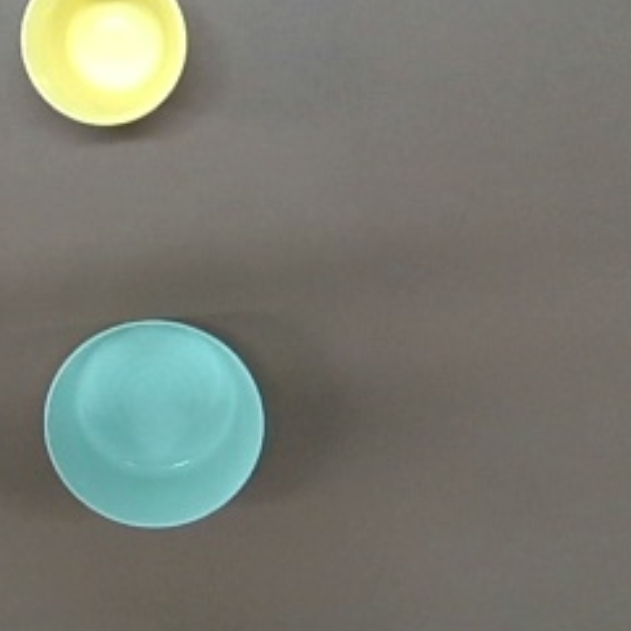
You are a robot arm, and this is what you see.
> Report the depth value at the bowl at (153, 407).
0.595 metres
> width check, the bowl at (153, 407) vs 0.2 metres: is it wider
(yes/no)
No
